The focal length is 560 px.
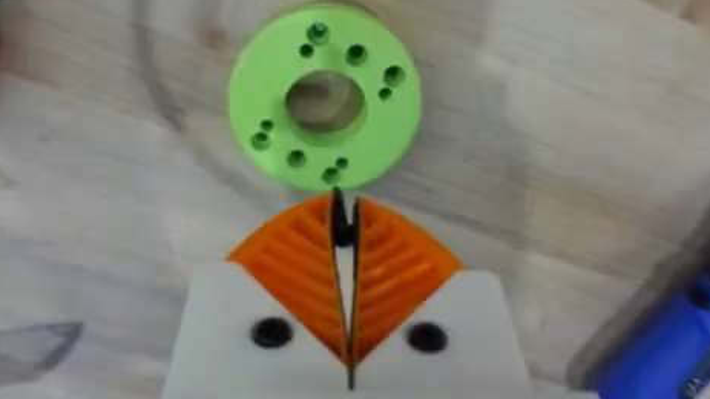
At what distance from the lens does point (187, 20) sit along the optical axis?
249 mm

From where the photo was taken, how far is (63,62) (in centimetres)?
25.6

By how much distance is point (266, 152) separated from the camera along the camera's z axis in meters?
0.262

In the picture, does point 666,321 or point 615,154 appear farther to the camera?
point 666,321

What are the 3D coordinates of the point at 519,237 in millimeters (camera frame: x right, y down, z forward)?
(92, 21, 318)

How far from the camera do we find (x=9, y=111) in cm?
26.7

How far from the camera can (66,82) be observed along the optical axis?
26.1cm

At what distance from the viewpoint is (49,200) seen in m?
0.293

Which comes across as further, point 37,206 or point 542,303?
point 542,303

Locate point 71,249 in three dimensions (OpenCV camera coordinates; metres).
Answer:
(-0.159, 0.028, 0.309)

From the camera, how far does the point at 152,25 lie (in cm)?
25.0

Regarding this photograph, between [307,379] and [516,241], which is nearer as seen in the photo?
[307,379]

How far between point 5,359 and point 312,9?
295 mm

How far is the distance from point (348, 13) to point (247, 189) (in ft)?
0.362

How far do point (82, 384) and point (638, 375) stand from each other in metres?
0.341

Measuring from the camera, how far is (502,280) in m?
0.333

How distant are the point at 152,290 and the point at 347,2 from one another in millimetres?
198

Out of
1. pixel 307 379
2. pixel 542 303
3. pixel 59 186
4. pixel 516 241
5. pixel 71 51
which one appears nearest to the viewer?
pixel 307 379

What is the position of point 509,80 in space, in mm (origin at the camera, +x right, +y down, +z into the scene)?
(74, -57, 272)

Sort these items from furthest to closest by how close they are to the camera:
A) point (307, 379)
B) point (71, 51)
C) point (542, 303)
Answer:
point (542, 303), point (71, 51), point (307, 379)

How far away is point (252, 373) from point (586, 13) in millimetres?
221

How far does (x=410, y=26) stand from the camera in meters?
0.256

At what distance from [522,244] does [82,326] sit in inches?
10.46
